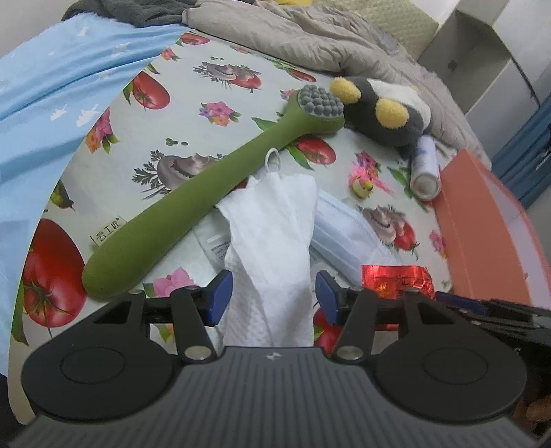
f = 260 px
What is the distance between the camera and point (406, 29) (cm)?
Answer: Approx. 138.7 cm
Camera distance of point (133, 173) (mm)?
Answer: Approx. 218 mm
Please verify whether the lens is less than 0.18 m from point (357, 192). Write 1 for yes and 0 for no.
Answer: 0
